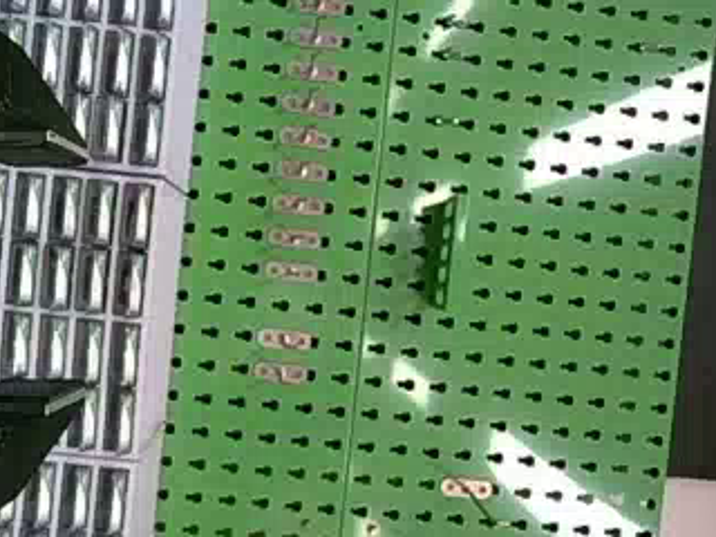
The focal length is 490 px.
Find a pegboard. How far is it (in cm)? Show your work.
Location: (464, 417)
Opposite edges: (187, 244), (686, 289)
Apparent size = √((686 − 187)² + (289 − 244)²) = 501 px
Physical size ≈ 76.3 cm
Depth = focal length × physical size ÷ apparent size = 490 × 76.3 ÷ 501 = 74.6 cm
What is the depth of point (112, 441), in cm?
56.2
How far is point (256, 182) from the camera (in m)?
0.716
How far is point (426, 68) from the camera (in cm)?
72.2
